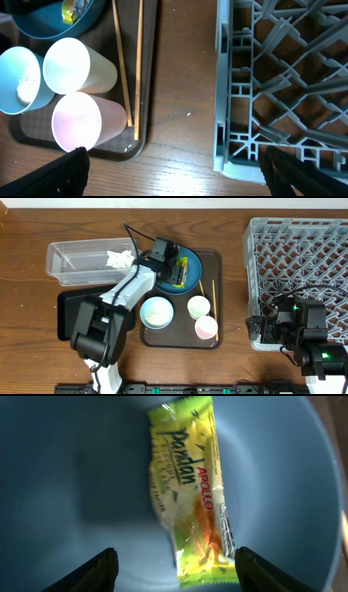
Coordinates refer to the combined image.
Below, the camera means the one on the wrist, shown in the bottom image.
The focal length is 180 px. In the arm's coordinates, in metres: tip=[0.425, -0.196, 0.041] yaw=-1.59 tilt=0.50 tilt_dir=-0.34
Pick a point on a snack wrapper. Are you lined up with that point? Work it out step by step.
Snack wrapper: pixel (187, 494)
Spot straight below the gripper: (163, 537)
Gap right in the picture ≈ 0.012 m
Gap up in the picture ≈ 0.034 m
Picture right, in the arm's axes = (cos(yaw), sin(yaw)) = (cos(-1.59), sin(-1.59)) = (-0.019, -1.000)
Picture up, in the arm's axes = (-sin(yaw), cos(yaw)) = (1.000, -0.019)
Move = gap right × picture right + gap up × picture up = 0.012 × (-0.019, -1.000) + 0.034 × (1.000, -0.019) = (0.034, -0.013) m
New position = tip + move = (0.425, -0.196) + (0.034, -0.013) = (0.459, -0.209) m
Distance to move = √(0.034² + (-0.013)²) = 0.036 m
Lined up (within 0.02 m)? 0.036 ≥ 0.02, so no
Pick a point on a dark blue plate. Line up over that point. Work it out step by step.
Dark blue plate: pixel (65, 477)
Spot straight below the gripper: (163, 537)
Gap right in the picture ≈ -0.067 m
Gap up in the picture ≈ 0.044 m
Picture right, in the arm's axes = (cos(yaw), sin(yaw)) = (cos(-1.59), sin(-1.59)) = (-0.019, -1.000)
Picture up, in the arm's axes = (-sin(yaw), cos(yaw)) = (1.000, -0.019)
Move = gap right × picture right + gap up × picture up = -0.067 × (-0.019, -1.000) + 0.044 × (1.000, -0.019) = (0.045, 0.066) m
New position = tip + move = (0.425, -0.196) + (0.045, 0.066) = (0.470, -0.130) m
Distance to move = √(0.045² + 0.066²) = 0.080 m
Lined up before the move (within 0.02 m)? 0.080 ≥ 0.02, so no
